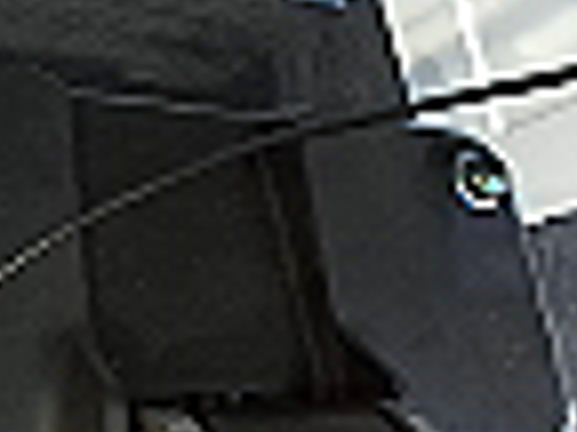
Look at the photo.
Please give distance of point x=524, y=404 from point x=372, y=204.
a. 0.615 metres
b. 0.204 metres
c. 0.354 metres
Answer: b.
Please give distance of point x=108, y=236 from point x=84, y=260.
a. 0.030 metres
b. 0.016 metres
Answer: a.
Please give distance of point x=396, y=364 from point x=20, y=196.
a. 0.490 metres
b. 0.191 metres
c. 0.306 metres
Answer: c.
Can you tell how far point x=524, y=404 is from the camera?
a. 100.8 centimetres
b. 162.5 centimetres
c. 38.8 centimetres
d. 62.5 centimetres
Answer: d.
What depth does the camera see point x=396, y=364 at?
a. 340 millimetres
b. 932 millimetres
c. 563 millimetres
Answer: c.
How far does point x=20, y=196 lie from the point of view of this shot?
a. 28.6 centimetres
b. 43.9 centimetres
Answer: b.
